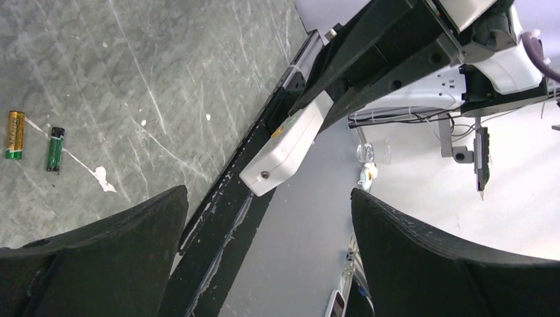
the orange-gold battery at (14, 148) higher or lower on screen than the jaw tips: Higher.
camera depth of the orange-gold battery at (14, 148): 24.4 centimeters.
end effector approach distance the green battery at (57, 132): 10.9 centimeters.
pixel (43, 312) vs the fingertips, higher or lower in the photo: Lower.
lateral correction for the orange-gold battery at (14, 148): 22.4 centimeters to the left.
